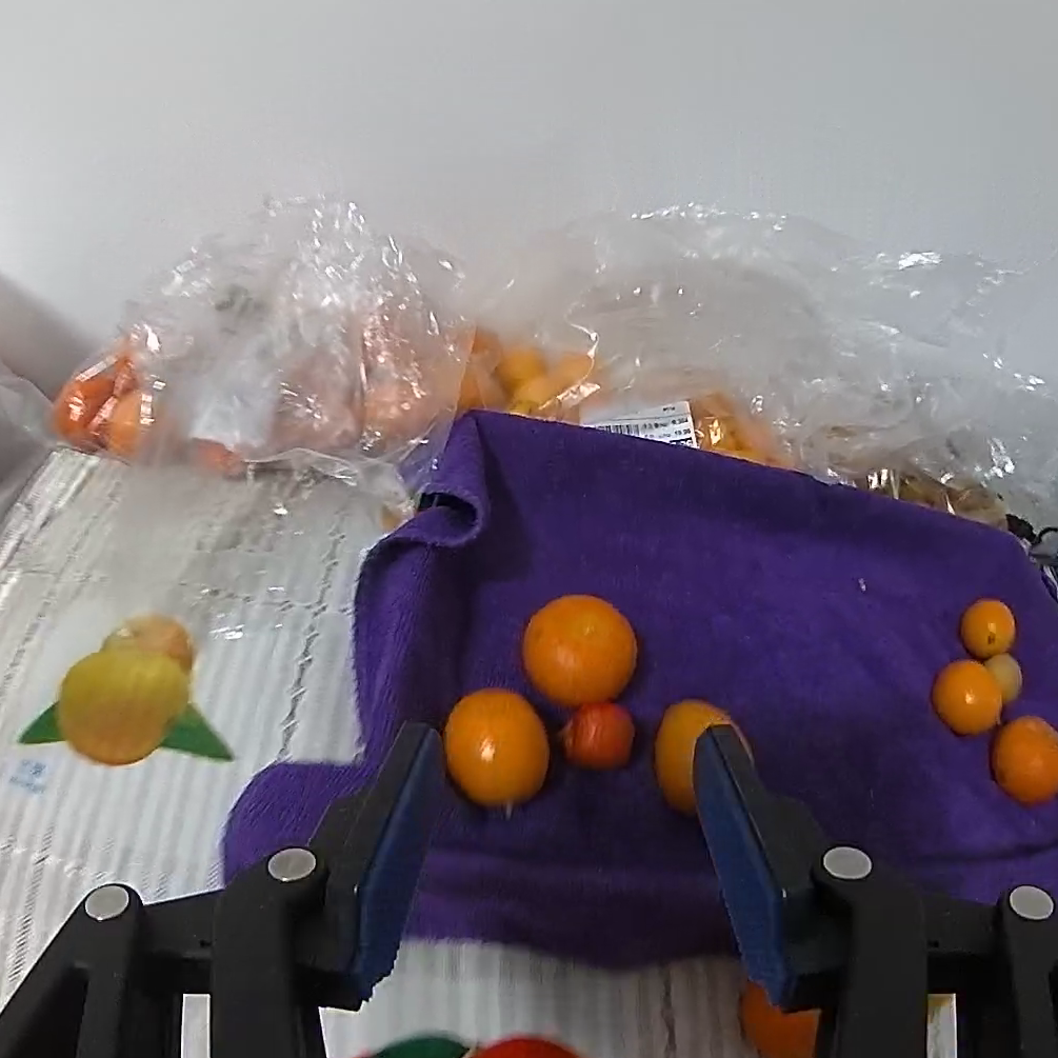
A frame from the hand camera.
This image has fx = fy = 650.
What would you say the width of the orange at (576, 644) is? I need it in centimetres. 3.9 centimetres
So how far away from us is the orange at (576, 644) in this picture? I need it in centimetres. 21.5 centimetres
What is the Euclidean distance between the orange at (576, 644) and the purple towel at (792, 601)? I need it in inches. 5.1 inches
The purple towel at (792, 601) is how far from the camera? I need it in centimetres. 29.2 centimetres
